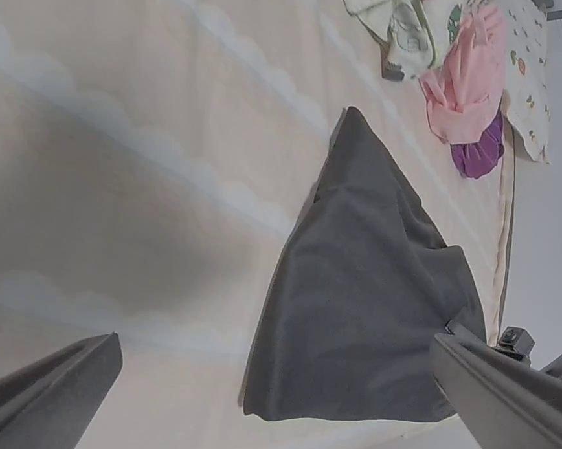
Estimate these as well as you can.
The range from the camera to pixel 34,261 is 11 centimetres.
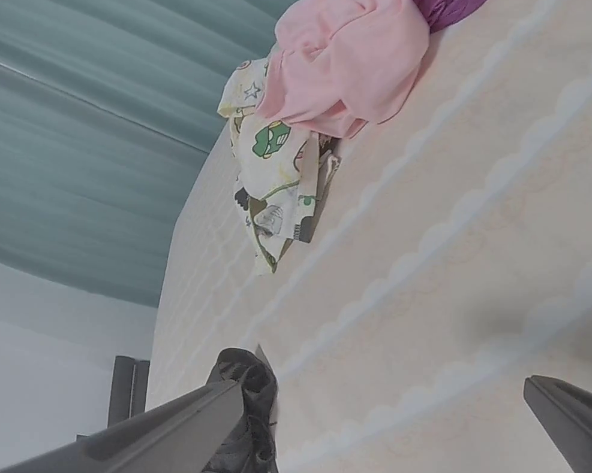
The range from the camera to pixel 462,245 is 15 centimetres.
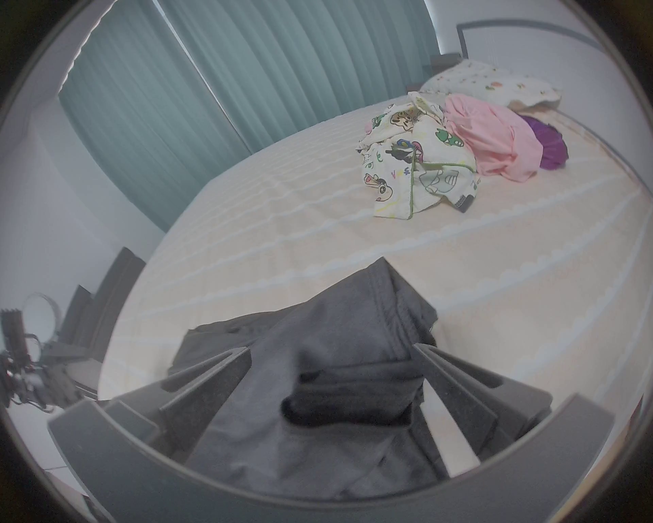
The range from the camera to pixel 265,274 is 25 centimetres.
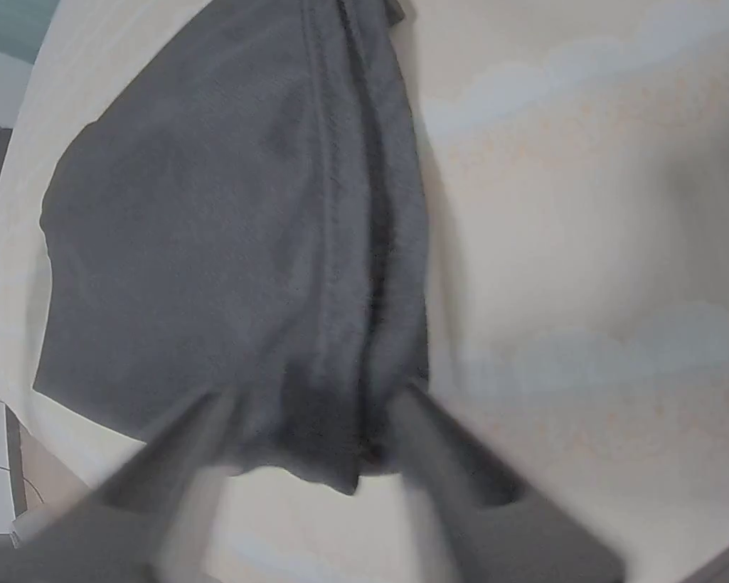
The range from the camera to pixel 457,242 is 11 centimetres.
